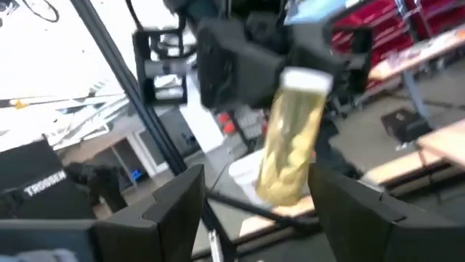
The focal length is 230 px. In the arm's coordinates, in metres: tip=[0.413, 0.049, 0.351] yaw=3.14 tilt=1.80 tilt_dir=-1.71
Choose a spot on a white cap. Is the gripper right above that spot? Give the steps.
White cap: pixel (304, 79)
Going straight down, the gripper lands at: (268, 193)
Offset right in the picture: about 0.038 m
Offset up in the picture: about -0.001 m
Picture right, in the arm's axes = (cos(yaw), sin(yaw)) = (cos(3.14), sin(3.14)) = (-1.000, 0.002)
Picture up, in the arm's axes = (-sin(yaw), cos(yaw)) = (-0.002, -1.000)
Move = offset right * picture right + offset up * picture up = 0.038 * (-1.000, 0.002) + (-0.001) * (-0.002, -1.000) = (-0.038, 0.001) m
Goal = tip + move = (0.413, 0.049) + (-0.038, 0.001) = (0.375, 0.050) m
Length of the move = sqrt((-0.038)^2 + 0.001^2) = 0.038 m
Lined up (within 0.02 m)? 0.038 >= 0.02, so no
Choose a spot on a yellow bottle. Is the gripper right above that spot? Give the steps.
Yellow bottle: pixel (298, 108)
Going straight down, the gripper lands at: (268, 193)
Offset right in the picture: about 0.030 m
Offset up in the picture: about 0.000 m
Picture right, in the arm's axes = (cos(yaw), sin(yaw)) = (cos(3.14), sin(3.14)) = (-1.000, 0.002)
Picture up, in the arm's axes = (-sin(yaw), cos(yaw)) = (-0.002, -1.000)
Move = offset right * picture right + offset up * picture up = 0.030 * (-1.000, 0.002) + 0.000 * (-0.002, -1.000) = (-0.030, 0.000) m
Goal = tip + move = (0.413, 0.049) + (-0.030, 0.000) = (0.383, 0.049) m
Length of the move = sqrt((-0.030)^2 + 0.000^2) = 0.030 m
Lined up (within 0.02 m)? 0.030 >= 0.02, so no
